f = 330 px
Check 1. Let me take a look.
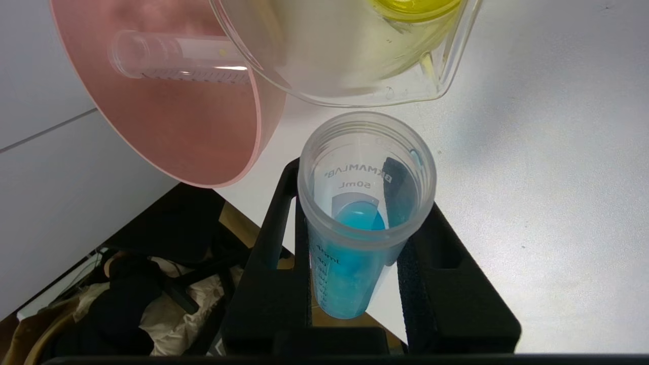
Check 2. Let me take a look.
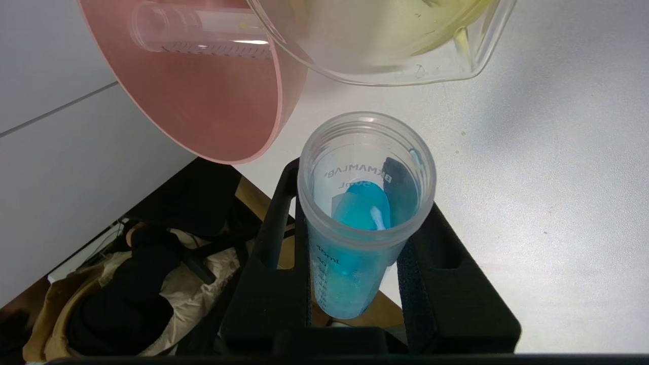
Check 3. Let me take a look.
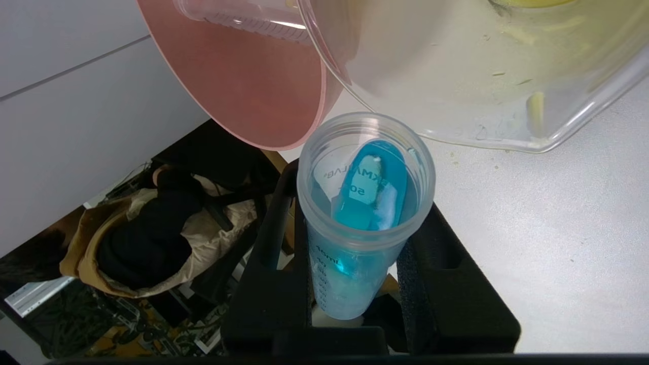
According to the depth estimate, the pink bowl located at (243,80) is 242 millimetres from the camera.
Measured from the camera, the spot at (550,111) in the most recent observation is 75 millimetres away.
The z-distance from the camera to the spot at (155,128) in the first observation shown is 242 millimetres.
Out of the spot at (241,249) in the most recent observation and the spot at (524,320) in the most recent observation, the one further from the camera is the spot at (241,249) in the most recent observation.
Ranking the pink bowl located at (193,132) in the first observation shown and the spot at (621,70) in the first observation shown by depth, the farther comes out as the pink bowl located at (193,132) in the first observation shown.
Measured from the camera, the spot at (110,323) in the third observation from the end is 753 millimetres away.
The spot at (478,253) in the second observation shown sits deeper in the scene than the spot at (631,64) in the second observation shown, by 113 millimetres.
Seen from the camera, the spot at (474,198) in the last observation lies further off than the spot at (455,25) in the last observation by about 62 millimetres.
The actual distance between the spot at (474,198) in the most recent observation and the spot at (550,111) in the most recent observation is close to 168 millimetres.
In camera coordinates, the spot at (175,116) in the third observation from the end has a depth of 250 millimetres.
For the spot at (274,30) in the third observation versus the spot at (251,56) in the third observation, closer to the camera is the spot at (274,30) in the third observation.
